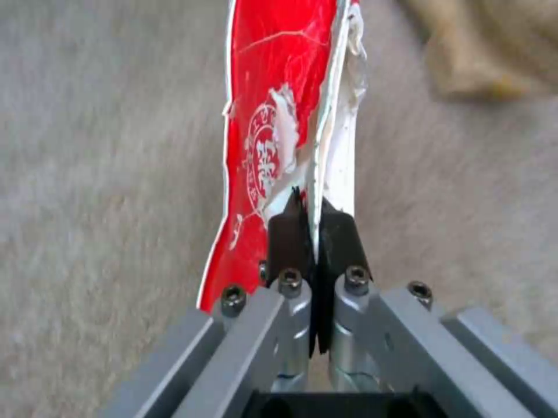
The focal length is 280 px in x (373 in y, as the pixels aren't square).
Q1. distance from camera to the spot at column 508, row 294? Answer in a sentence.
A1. The spot at column 508, row 294 appears at a camera distance of 8.2 in.

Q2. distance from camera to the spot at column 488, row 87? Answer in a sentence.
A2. The spot at column 488, row 87 appears at a camera distance of 8.9 in.

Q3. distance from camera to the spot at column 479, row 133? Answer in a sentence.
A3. The spot at column 479, row 133 appears at a camera distance of 9.3 in.

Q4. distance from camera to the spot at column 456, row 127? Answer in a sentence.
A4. The spot at column 456, row 127 appears at a camera distance of 9.3 in.

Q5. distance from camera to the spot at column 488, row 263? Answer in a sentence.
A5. The spot at column 488, row 263 appears at a camera distance of 8.4 in.

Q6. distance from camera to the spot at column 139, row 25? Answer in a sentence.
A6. The spot at column 139, row 25 appears at a camera distance of 9.9 in.

